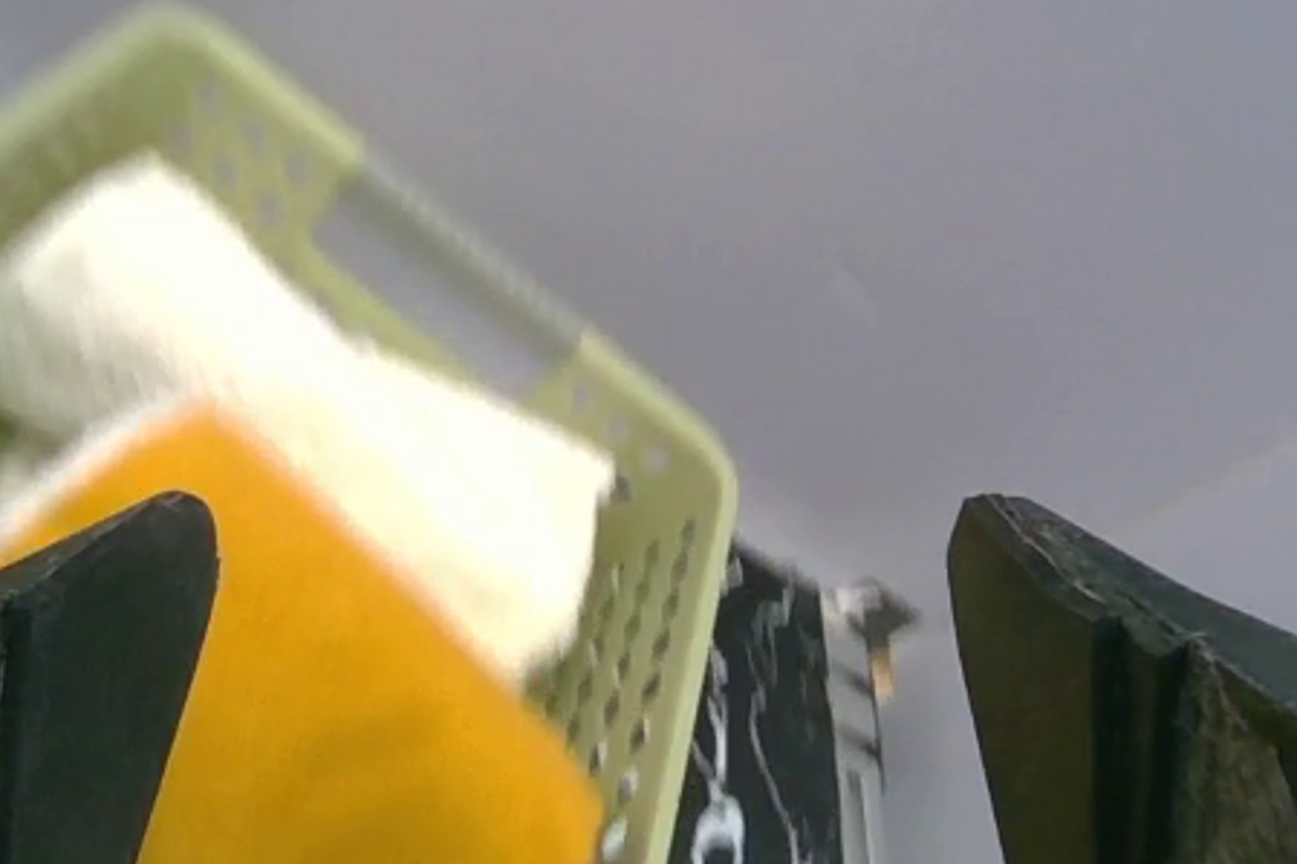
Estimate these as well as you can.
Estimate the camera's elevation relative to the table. 29.0 cm.
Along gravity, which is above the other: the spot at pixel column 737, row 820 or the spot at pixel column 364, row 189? The spot at pixel column 364, row 189.
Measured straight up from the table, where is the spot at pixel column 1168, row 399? 15.5 cm.
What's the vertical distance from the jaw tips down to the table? 19.3 cm.
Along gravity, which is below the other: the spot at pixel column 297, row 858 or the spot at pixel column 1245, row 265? The spot at pixel column 297, row 858.
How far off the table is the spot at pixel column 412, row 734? 8.9 cm.
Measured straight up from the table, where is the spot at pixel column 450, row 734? 9.0 cm.
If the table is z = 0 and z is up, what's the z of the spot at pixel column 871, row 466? 5.5 cm.
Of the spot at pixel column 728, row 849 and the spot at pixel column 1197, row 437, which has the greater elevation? The spot at pixel column 1197, row 437.
